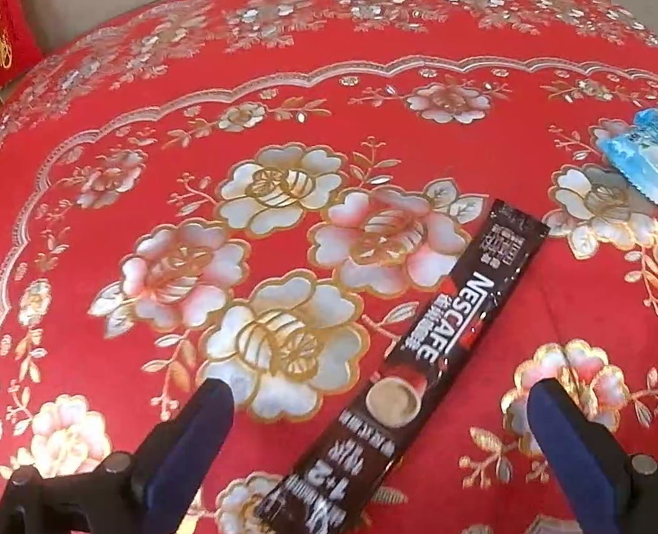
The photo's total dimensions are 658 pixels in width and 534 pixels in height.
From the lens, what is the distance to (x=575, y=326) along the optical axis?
0.402 feet

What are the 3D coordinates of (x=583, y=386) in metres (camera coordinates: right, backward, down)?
(0.090, -0.111, 0.043)

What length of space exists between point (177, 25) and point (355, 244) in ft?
1.109

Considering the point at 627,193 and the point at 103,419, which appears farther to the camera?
the point at 627,193

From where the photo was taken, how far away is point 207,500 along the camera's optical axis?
108 mm

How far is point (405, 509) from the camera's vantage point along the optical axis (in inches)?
3.96

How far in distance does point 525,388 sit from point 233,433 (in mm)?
102

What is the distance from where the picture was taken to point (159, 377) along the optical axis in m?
0.133

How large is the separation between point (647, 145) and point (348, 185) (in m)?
0.158

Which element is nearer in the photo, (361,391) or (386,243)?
(361,391)

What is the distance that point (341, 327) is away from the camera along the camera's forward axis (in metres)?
0.136

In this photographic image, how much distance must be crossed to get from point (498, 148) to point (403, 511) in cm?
16.9

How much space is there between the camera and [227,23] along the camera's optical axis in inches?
11.63

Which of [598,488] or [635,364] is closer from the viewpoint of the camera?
[598,488]

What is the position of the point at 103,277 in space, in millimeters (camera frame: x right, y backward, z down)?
(-108, -160, 4)

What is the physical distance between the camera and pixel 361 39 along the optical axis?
0.246 meters

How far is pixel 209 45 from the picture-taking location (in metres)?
0.272

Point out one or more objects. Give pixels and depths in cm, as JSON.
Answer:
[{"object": "red flowered tablecloth", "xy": [323, 108], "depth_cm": 20.3}, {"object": "long dark Nescafe stick packet", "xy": [416, 376], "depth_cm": 11.3}]
